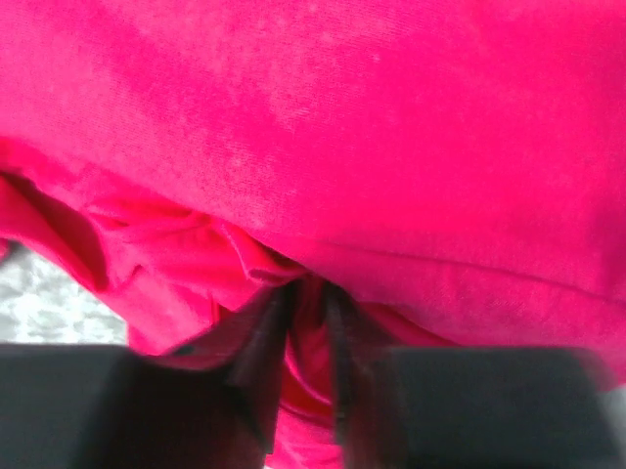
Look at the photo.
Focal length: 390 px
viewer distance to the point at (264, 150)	105 mm.
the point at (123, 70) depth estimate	108 mm.
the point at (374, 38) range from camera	97 mm.
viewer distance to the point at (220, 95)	105 mm.
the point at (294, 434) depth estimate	140 mm.
